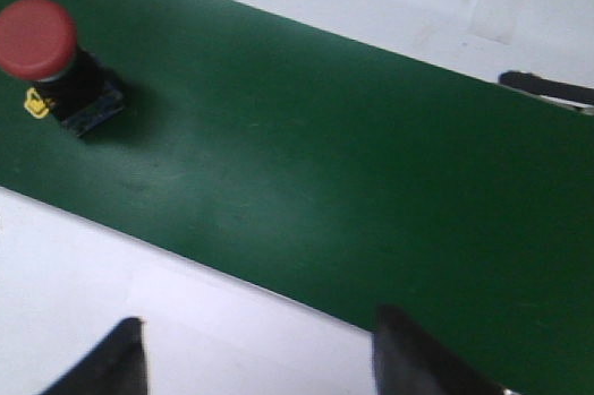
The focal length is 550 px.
Operator: Which way, and how far, should the hand shift sideways to be centered on the red button at (49,58) in centimeters?
Robot: 8.7 cm left, roughly.
Operator: Project the fingertip-to-red button at (49,58) vector onto the approach axis: how long is it in centimeters?
Robot: Estimated 14.2 cm.
Operator: Where does the red button at (49,58) lie vertically with respect to the gripper's line of approach, according to the wrist camera in centimeters?
Robot: Offset is 4.6 cm up.
